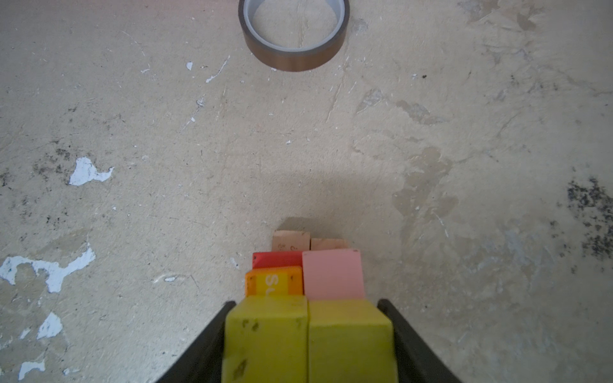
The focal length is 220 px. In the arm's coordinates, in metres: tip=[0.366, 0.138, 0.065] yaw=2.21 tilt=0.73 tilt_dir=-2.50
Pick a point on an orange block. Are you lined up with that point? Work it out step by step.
Orange block: at (275, 281)
Spot straight below the gripper: (303, 313)
Error right in the picture ≈ -0.013 m
Error up in the picture ≈ 0.011 m
Picture right, in the arm's axes = (cos(yaw), sin(yaw)) = (cos(2.21), sin(2.21)) = (-0.597, 0.803)
Picture up, in the arm's axes = (-sin(yaw), cos(yaw)) = (-0.803, -0.597)
Move = error right × picture right + error up × picture up = -0.013 × (-0.597, 0.803) + 0.011 × (-0.803, -0.597) = (-0.001, -0.017) m
Goal = tip + move = (0.366, 0.138) + (-0.001, -0.017) = (0.365, 0.121) m
Length of the move = √((-0.001)² + (-0.017)²) = 0.017 m
Lined up (within 0.02 m)? 0.017 < 0.02, so yes
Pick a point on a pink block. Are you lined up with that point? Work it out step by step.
Pink block: at (333, 277)
Spot straight below the gripper: (303, 313)
Error right in the picture ≈ 0.015 m
Error up in the picture ≈ 0.013 m
Picture right, in the arm's axes = (cos(yaw), sin(yaw)) = (cos(2.21), sin(2.21)) = (-0.597, 0.803)
Picture up, in the arm's axes = (-sin(yaw), cos(yaw)) = (-0.803, -0.597)
Move = error right × picture right + error up × picture up = 0.015 × (-0.597, 0.803) + 0.013 × (-0.803, -0.597) = (-0.019, 0.004) m
Goal = tip + move = (0.366, 0.138) + (-0.019, 0.004) = (0.347, 0.142) m
Length of the move = √((-0.019)² + 0.004²) = 0.019 m
Lined up (within 0.02 m)? 0.019 < 0.02, so yes
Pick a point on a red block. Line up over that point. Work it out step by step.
Red block: at (267, 259)
Spot straight below the gripper: (303, 313)
Error right in the picture ≈ -0.020 m
Error up in the picture ≈ 0.020 m
Picture right, in the arm's axes = (cos(yaw), sin(yaw)) = (cos(2.21), sin(2.21)) = (-0.597, 0.803)
Picture up, in the arm's axes = (-sin(yaw), cos(yaw)) = (-0.803, -0.597)
Move = error right × picture right + error up × picture up = -0.020 × (-0.597, 0.803) + 0.020 × (-0.803, -0.597) = (-0.004, -0.028) m
Goal = tip + move = (0.366, 0.138) + (-0.004, -0.028) = (0.362, 0.110) m
Length of the move = √((-0.004)² + (-0.028)²) = 0.028 m
Lined up before the move (within 0.02 m)? 0.028 ≥ 0.02, so no
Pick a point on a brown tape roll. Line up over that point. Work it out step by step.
Brown tape roll: at (286, 59)
Spot straight below the gripper: (303, 313)
Error right in the picture ≈ -0.014 m
Error up in the picture ≈ 0.165 m
Picture right, in the arm's axes = (cos(yaw), sin(yaw)) = (cos(2.21), sin(2.21)) = (-0.597, 0.803)
Picture up, in the arm's axes = (-sin(yaw), cos(yaw)) = (-0.803, -0.597)
Move = error right × picture right + error up × picture up = -0.014 × (-0.597, 0.803) + 0.165 × (-0.803, -0.597) = (-0.124, -0.110) m
Goal = tip + move = (0.366, 0.138) + (-0.124, -0.110) = (0.242, 0.028) m
Length of the move = √((-0.124)² + (-0.110)²) = 0.166 m
Lined up before the move (within 0.02 m)? 0.166 ≥ 0.02, so no
